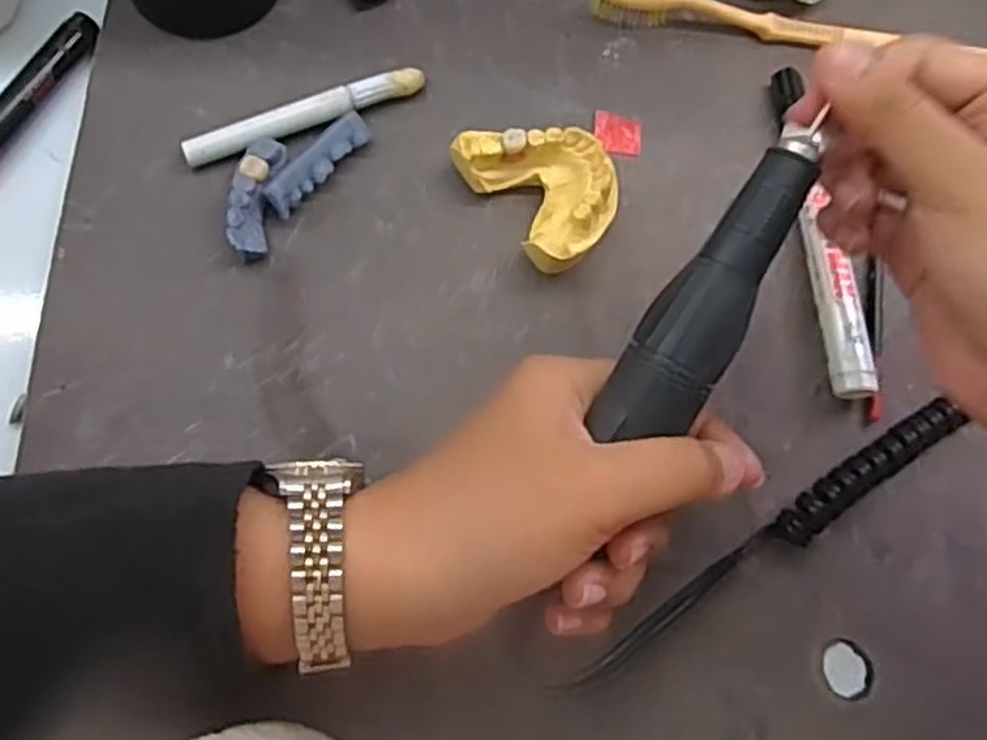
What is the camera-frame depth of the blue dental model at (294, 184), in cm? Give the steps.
Opposite edges: (356, 112), (233, 251)
Physical size across the line of sight ≈ 7.5 cm
Apparent size = √((356 − 233)² + (251 − 112)²) = 186 px
Focal length ≈ 830 px
Depth = focal length × physical size ÷ apparent size = 830 × 7.5 ÷ 186 = 33.5 cm
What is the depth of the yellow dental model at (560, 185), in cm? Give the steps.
Opposite edges: (455, 169), (616, 170)
Physical size across the line of sight ≈ 6.6 cm
Apparent size = √((616 − 455)² + (170 − 169)²) = 161 px
Depth = focal length × physical size ÷ apparent size = 830 × 6.6 ÷ 161 = 34.0 cm
